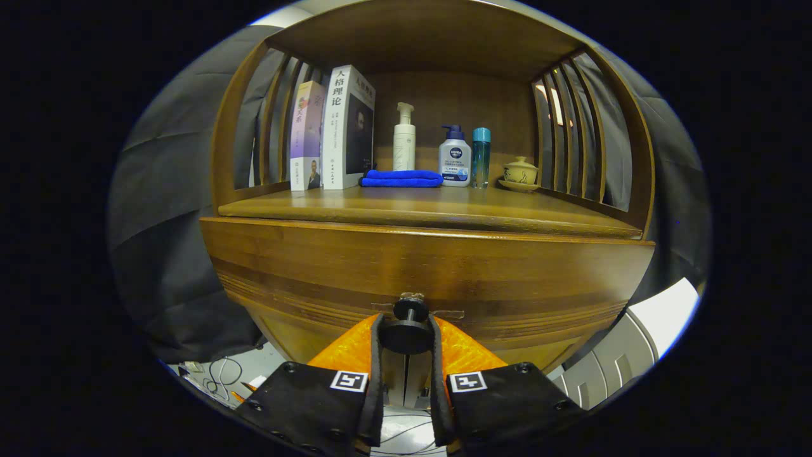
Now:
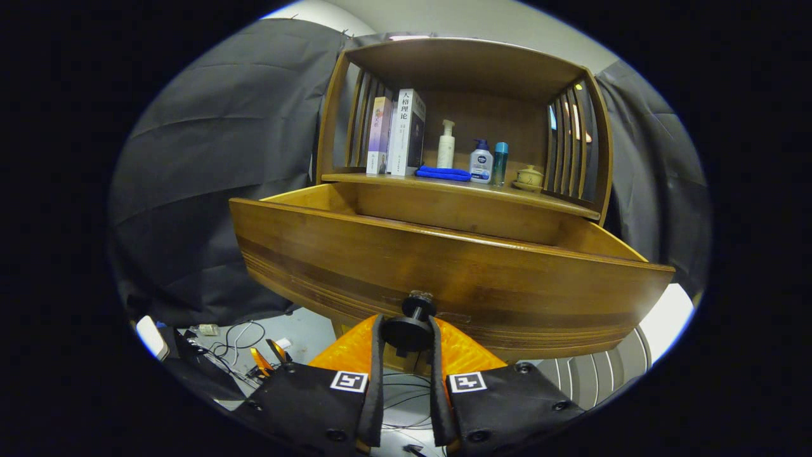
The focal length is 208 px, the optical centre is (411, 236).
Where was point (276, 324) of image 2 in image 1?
[249, 359]
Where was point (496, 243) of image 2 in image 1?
moved
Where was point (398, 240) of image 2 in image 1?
moved
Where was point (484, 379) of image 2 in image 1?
on the gripper
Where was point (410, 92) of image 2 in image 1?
[346, 70]
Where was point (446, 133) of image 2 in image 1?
[403, 121]
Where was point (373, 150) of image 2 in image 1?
[297, 155]
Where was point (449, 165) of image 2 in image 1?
[410, 165]
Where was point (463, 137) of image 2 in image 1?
[426, 125]
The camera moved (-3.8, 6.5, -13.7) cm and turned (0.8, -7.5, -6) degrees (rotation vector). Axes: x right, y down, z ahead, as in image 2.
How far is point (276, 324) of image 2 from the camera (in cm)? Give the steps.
Match in image 1: (249, 359)
Lens distortion: too large to triangulate
Depth by eye ≈ 66.7 cm
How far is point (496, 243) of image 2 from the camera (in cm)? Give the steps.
Match in image 1: it moved, so can't triangulate
Depth by eye ≈ 11.9 cm
